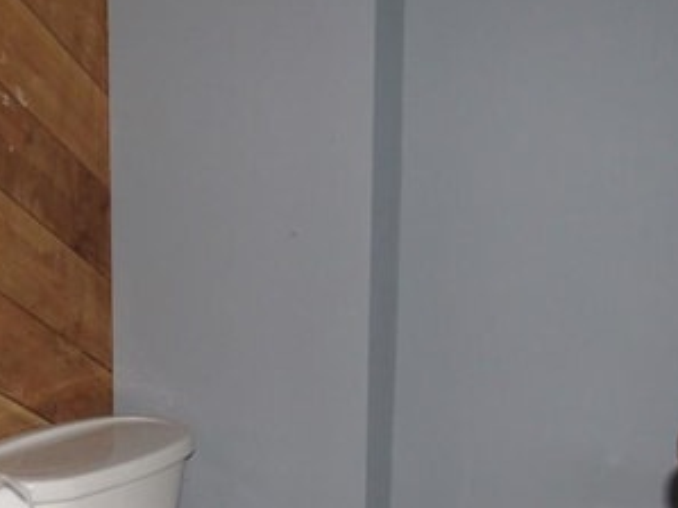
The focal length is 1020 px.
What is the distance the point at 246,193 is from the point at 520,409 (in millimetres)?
623

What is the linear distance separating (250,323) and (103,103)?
0.49m

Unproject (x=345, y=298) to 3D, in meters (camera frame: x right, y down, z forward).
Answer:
(0.01, 0.08, 1.77)

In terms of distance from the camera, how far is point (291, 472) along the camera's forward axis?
1.81m

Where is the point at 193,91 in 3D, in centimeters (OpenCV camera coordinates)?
(-26, -29, 184)

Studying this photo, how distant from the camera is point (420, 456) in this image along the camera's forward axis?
6.22 ft

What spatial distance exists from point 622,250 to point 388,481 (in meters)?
0.60

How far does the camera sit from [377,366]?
1.81m

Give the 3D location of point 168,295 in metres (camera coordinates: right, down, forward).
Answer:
(-0.32, 0.08, 1.87)

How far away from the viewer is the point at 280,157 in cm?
179

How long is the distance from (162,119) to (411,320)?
59 cm

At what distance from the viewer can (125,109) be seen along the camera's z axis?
1.89 metres

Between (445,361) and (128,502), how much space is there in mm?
637

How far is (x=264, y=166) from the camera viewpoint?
1799mm

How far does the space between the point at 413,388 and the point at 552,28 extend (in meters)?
0.67

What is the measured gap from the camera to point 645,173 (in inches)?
68.8

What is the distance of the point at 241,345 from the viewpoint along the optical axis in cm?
183

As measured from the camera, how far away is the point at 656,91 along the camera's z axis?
174 cm
